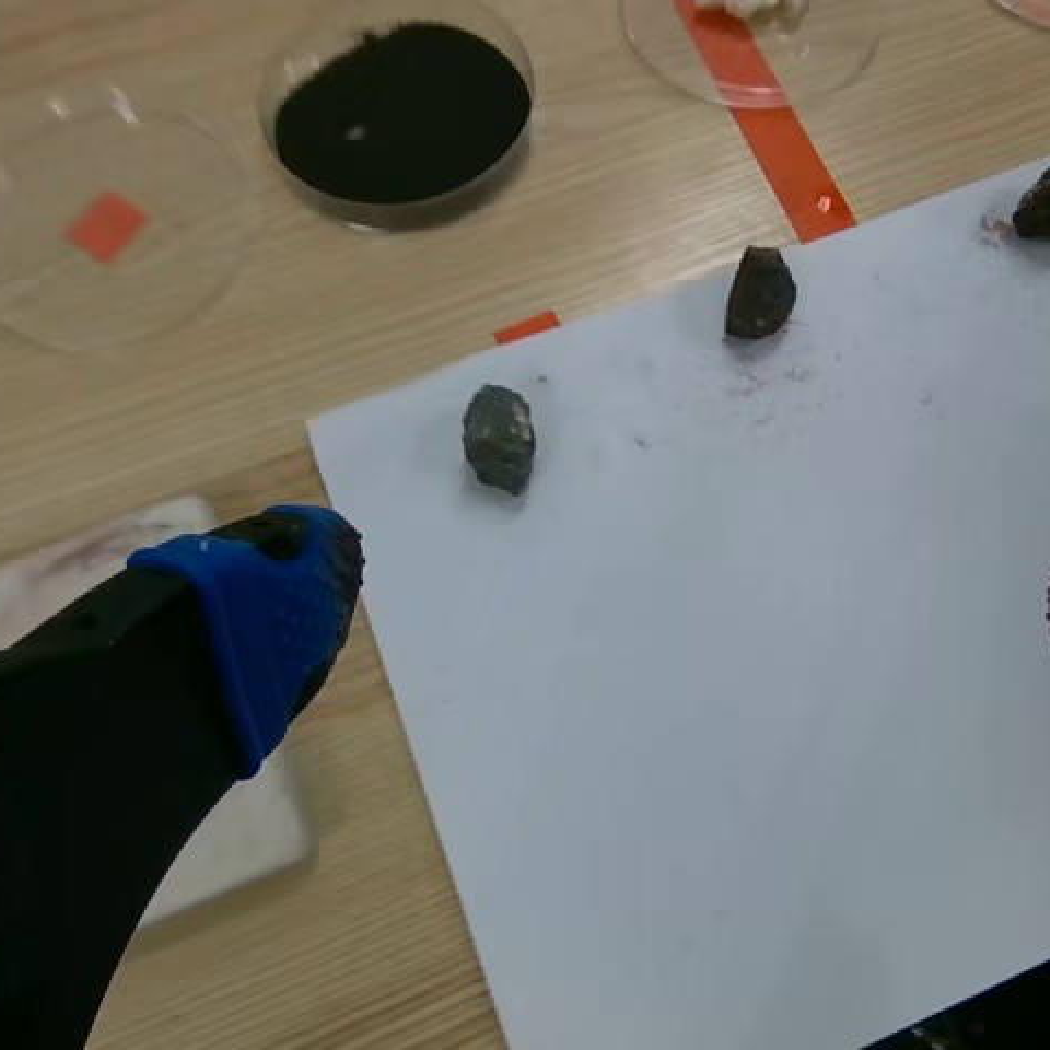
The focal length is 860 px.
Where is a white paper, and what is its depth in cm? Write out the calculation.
Location: (771, 788)
Edges: (783, 337), (1004, 976)
Span in pixels = √((1004 − 783)² + (976 − 337)²) = 676 px
Real span ≈ 18.3 cm
Distance from the camera = focal length × real span / span in pixels = 860 × 18.3 / 676 = 23.3 cm
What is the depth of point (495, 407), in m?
0.233
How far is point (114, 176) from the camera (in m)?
0.275
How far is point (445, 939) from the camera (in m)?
0.212
